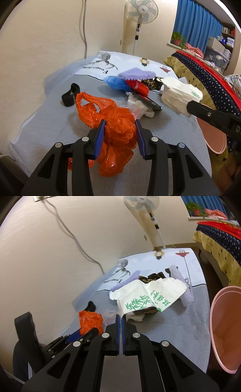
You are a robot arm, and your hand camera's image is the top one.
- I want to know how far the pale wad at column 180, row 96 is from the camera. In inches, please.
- It's 4.8 in away.
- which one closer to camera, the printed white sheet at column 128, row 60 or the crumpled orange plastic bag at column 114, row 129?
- Should be the crumpled orange plastic bag.
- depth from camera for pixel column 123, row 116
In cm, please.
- That's 12.2 cm.
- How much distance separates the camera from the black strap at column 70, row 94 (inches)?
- About 8.2 in.
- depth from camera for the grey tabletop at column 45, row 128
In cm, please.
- Its depth is about 14.8 cm.
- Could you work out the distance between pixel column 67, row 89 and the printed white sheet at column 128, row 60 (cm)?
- About 37.4 cm, straight-line.
